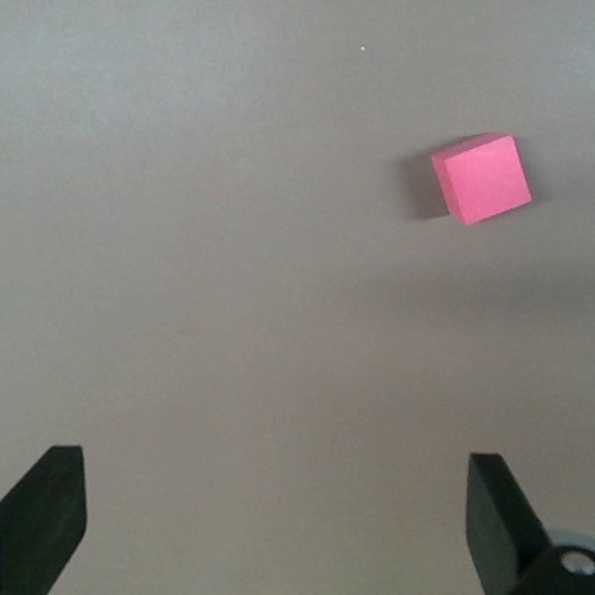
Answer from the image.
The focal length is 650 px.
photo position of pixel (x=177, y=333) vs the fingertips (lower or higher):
higher
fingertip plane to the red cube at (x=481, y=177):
15.2 in
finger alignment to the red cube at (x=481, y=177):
right 5.7 in and up 3.3 in
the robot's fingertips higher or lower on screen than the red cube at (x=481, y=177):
lower
